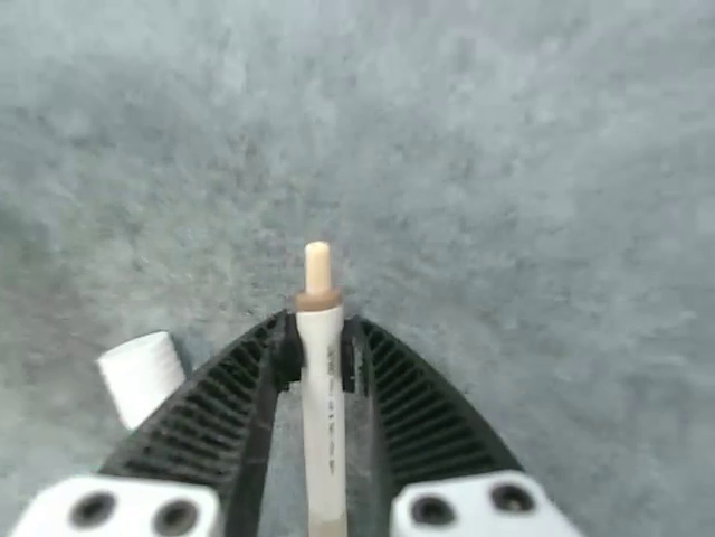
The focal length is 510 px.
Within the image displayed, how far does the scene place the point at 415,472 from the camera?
84mm

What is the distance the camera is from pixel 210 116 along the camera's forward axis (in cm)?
13.9

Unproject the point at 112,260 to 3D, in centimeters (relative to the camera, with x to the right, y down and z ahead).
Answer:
(-7.2, -0.1, 15.3)

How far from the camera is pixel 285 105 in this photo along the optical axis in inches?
5.35

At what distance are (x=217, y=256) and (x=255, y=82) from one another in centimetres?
5.0

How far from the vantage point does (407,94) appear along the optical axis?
13.1 centimetres

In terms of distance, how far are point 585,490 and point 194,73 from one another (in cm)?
16.2

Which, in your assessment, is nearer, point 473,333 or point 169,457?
point 169,457

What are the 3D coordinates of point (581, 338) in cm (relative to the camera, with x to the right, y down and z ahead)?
(6.3, 2.1, 13.9)

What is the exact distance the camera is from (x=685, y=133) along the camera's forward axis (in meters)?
0.124

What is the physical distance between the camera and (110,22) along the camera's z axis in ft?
0.451

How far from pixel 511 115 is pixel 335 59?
0.154ft

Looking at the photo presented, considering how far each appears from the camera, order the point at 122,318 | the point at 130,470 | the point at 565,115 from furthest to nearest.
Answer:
the point at 122,318 > the point at 565,115 > the point at 130,470

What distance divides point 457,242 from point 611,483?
0.275ft

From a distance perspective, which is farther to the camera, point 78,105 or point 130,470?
point 78,105

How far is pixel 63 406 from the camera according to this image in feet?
0.551

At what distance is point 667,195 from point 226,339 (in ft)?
0.415

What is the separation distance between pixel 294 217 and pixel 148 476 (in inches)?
3.11

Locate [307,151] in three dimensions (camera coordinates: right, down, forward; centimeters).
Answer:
(-1.2, -3.0, 13.8)

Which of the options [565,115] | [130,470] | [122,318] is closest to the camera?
[130,470]

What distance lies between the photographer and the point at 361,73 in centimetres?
13.1

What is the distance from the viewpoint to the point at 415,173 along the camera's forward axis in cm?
13.5

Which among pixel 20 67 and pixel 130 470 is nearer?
pixel 130 470
